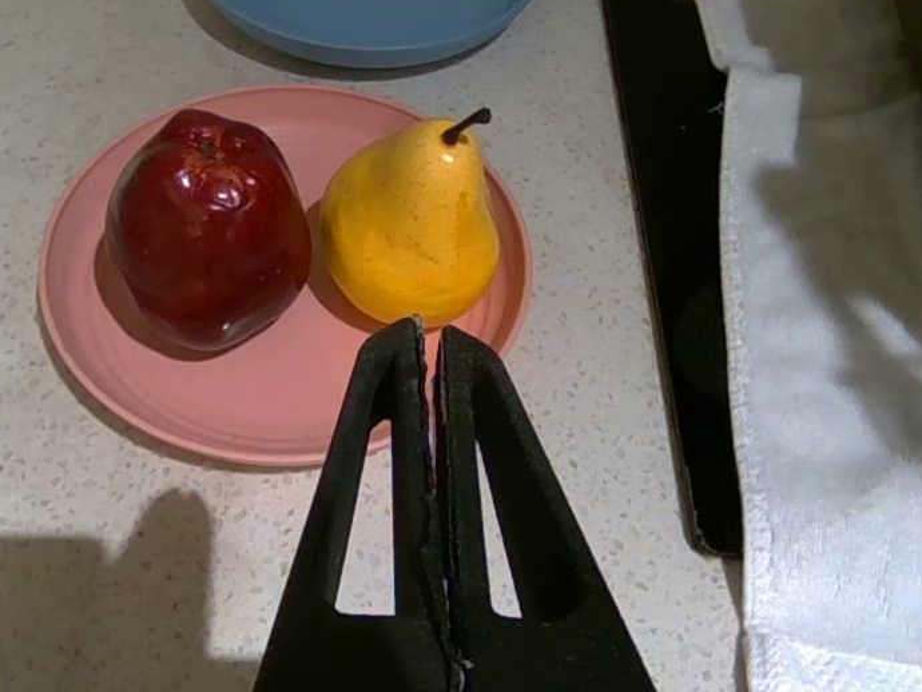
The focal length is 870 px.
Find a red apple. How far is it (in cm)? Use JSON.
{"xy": [209, 243], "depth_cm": 29.1}
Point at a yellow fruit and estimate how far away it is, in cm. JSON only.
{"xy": [405, 210], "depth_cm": 30.8}
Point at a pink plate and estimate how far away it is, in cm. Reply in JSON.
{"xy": [239, 406], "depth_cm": 33.6}
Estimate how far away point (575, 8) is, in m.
0.500
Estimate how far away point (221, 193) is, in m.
0.286
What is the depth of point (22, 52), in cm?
45.4
